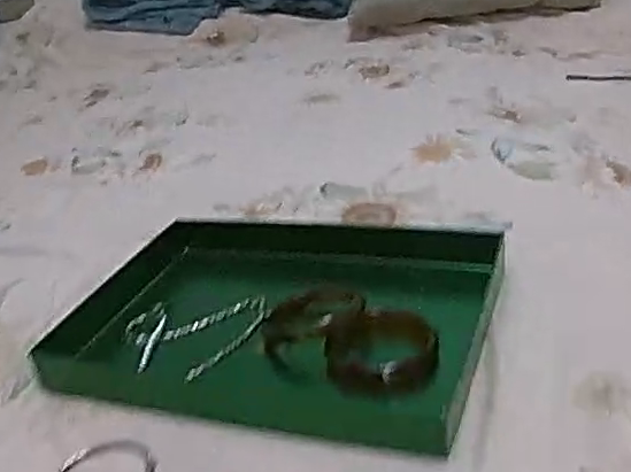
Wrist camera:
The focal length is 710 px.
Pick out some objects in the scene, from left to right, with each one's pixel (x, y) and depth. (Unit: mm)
1. brown bracelet: [316, 312], 509 mm
2. brown bracelet: [348, 343], 472 mm
3. green tray: [451, 277], 541 mm

